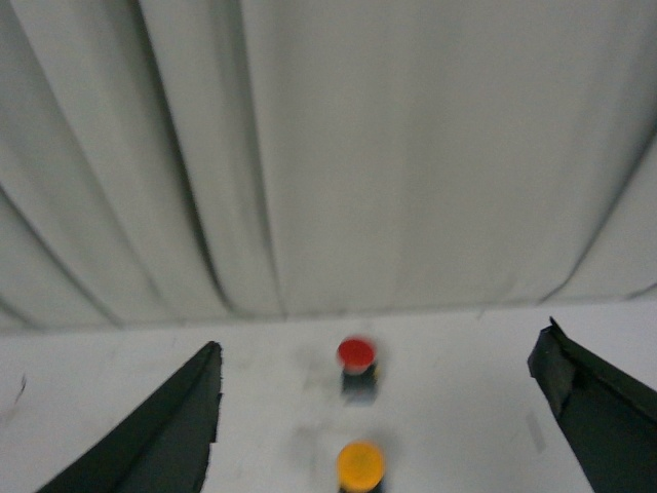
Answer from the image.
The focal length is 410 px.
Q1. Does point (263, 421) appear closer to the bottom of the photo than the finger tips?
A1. Yes.

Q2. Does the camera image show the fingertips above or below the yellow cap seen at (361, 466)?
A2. Above.

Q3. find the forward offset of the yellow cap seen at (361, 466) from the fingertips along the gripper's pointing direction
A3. 11.0 centimeters.

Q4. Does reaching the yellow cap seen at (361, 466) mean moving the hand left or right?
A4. Right.

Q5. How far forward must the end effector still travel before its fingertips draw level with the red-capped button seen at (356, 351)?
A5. 21.4 centimeters.

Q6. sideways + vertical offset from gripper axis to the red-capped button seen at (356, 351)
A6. Right: 1.8 centimeters, down: 20.8 centimeters.

